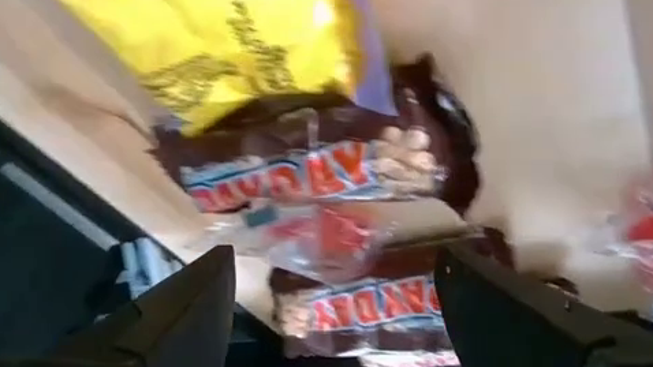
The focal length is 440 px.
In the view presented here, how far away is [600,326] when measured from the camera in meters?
0.067

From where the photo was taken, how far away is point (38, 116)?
0.144m

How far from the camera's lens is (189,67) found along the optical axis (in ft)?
0.317

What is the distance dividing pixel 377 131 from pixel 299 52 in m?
0.025

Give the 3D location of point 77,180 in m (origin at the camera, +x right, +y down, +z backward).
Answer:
(-0.099, -0.001, -0.170)

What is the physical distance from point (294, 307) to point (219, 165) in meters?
0.080

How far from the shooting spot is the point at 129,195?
0.559 ft

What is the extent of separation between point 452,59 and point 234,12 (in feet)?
0.168

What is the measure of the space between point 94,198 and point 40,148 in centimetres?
3.0

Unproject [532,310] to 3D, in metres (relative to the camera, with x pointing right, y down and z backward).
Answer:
(0.033, 0.020, -0.072)

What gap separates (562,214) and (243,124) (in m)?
0.099

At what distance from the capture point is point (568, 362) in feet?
0.208

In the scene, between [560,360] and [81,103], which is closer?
[560,360]

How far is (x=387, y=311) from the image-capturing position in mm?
157

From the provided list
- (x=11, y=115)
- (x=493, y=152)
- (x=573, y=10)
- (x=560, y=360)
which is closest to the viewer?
(x=560, y=360)

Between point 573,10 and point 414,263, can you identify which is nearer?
point 573,10

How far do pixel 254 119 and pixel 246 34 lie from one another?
23 mm

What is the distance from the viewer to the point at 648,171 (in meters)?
0.120

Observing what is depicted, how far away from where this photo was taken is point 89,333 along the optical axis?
0.062 meters

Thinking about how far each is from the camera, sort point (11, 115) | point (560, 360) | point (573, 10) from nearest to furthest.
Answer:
point (560, 360) < point (573, 10) < point (11, 115)

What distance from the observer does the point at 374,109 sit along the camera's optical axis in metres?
0.099

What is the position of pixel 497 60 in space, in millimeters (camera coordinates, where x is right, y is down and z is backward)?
(39, -28, -104)

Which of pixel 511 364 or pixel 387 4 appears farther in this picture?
pixel 387 4
